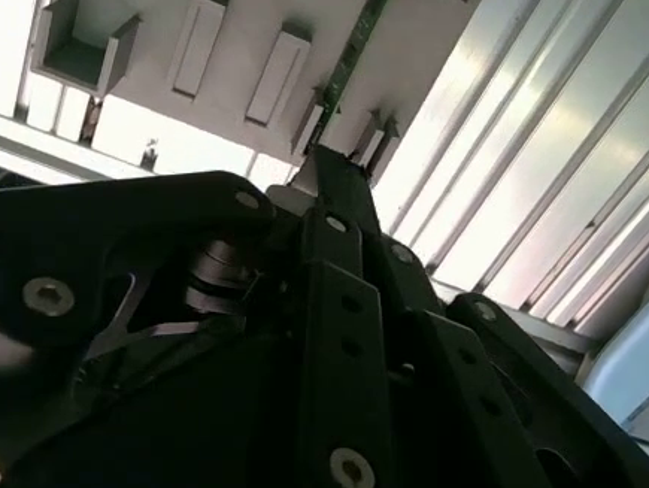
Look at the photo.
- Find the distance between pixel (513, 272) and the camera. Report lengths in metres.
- 0.413 meters
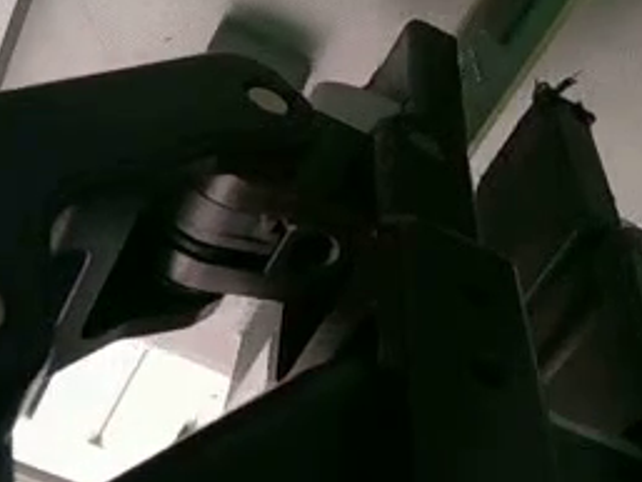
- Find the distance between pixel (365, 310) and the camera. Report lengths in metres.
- 0.094 meters
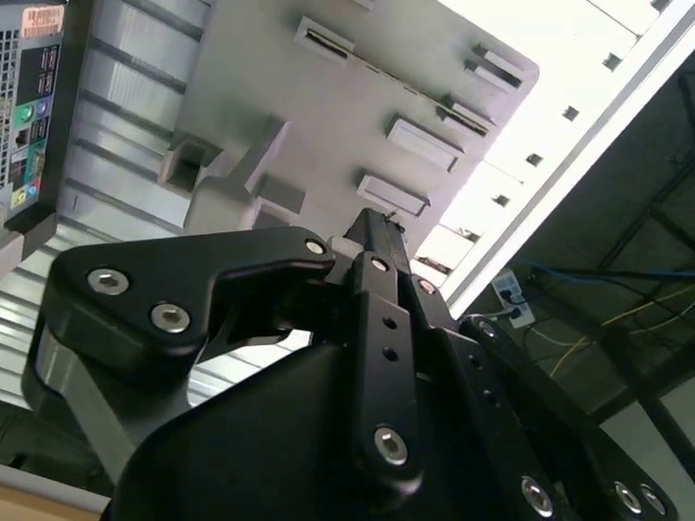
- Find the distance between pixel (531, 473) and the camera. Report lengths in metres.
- 0.071 meters
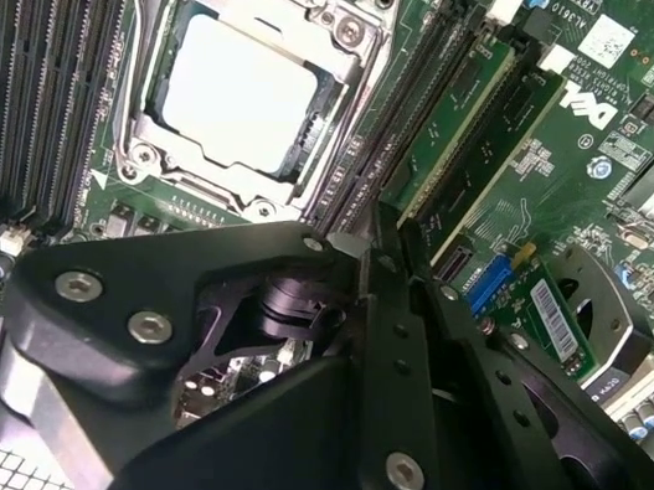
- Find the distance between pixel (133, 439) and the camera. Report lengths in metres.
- 0.065 meters
